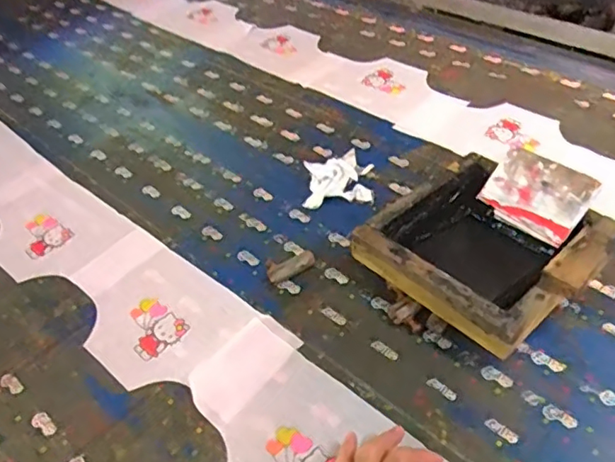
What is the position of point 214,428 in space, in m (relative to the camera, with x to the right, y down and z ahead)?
(-0.098, 0.208, 0.590)

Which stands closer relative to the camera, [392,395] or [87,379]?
[392,395]

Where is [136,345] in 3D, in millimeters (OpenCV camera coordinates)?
(-207, 139, 681)

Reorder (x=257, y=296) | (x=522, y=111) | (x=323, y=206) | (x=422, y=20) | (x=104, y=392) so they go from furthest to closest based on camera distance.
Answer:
1. (x=422, y=20)
2. (x=522, y=111)
3. (x=323, y=206)
4. (x=257, y=296)
5. (x=104, y=392)

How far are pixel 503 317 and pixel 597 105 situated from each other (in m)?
0.559

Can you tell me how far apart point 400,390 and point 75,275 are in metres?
0.457

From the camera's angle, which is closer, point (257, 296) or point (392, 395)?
point (392, 395)

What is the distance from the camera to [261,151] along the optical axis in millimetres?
939

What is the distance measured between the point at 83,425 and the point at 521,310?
49.3 centimetres

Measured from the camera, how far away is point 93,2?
1.496 meters

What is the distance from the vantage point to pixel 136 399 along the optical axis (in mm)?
629

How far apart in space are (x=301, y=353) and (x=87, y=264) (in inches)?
13.45

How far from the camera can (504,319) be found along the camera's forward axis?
1.865 feet

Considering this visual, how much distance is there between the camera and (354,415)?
22.61 inches

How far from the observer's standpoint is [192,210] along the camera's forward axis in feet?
2.809

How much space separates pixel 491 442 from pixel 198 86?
2.818 ft

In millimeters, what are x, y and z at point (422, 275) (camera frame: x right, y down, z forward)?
(131, 51, 627)

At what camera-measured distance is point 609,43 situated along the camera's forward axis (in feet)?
3.631

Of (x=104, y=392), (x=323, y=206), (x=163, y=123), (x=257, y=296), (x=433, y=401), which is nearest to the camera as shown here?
(x=433, y=401)

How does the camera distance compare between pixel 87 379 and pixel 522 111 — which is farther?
pixel 522 111

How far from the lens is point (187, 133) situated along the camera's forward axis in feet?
3.263

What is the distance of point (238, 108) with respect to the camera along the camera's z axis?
105.4cm
